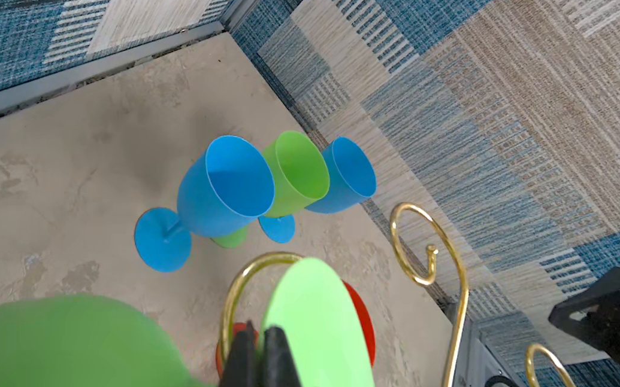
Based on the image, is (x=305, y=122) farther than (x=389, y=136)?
Yes

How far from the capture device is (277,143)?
1.483 feet

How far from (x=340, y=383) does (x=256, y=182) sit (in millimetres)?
301

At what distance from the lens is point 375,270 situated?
2.538 feet

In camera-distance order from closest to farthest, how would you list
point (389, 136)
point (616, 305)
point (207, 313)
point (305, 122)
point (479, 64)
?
point (616, 305) → point (207, 313) → point (479, 64) → point (389, 136) → point (305, 122)

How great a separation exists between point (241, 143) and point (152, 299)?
19.4cm

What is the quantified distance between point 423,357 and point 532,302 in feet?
0.836

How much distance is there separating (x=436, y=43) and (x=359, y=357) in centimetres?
63.9

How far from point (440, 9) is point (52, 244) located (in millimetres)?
640

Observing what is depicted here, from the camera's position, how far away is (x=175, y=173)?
0.541 metres

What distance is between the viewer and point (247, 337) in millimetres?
92

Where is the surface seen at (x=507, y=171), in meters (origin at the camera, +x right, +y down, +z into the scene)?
(0.338, -0.043, 0.750)

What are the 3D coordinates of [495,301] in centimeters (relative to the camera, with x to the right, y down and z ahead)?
(35.8, 18.8, 89.1)

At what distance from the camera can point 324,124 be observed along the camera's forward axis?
33.52 inches

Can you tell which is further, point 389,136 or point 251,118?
point 389,136

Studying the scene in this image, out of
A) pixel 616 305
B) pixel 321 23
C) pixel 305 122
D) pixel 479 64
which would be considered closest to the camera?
pixel 616 305

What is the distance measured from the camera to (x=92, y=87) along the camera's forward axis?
0.497m

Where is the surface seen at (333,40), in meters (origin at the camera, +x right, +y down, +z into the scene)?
(0.042, -0.279, 0.753)

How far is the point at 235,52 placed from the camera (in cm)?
74.5

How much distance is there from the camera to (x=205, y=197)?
36.9 cm

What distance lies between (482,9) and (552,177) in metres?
0.287

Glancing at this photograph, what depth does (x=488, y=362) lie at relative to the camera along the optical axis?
2.943ft
